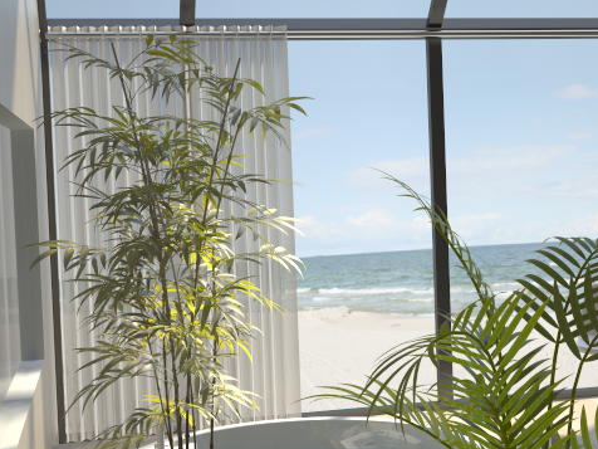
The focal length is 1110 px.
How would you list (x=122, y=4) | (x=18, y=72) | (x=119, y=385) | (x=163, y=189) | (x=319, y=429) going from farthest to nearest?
(x=122, y=4)
(x=119, y=385)
(x=319, y=429)
(x=18, y=72)
(x=163, y=189)

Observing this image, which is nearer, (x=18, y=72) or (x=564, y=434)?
(x=18, y=72)

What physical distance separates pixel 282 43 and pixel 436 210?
1243 mm

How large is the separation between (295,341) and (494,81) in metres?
11.3

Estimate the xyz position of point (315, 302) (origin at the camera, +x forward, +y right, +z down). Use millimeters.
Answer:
(16458, 258, 1149)

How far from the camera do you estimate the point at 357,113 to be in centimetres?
1640

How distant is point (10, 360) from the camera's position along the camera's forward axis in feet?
12.2

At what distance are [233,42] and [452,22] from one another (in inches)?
48.8

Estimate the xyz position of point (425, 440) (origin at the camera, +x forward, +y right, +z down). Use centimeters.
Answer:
(506, 58, 99)

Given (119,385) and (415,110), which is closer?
(119,385)

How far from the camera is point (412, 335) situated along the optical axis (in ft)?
54.4

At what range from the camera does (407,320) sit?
16562 mm

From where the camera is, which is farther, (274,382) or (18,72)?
(274,382)

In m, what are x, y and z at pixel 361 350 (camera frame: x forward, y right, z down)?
(16.56, 0.93, 1.87)

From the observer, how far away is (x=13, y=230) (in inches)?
159

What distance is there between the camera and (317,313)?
16.5m

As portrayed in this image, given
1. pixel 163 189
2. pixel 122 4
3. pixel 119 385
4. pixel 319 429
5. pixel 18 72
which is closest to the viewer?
pixel 163 189

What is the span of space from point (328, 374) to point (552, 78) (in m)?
5.51

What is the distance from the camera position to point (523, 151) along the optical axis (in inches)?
646

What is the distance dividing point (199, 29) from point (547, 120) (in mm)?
11407

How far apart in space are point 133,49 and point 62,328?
1.44m

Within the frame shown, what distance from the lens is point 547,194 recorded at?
53.8 ft

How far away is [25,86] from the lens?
4.35 m
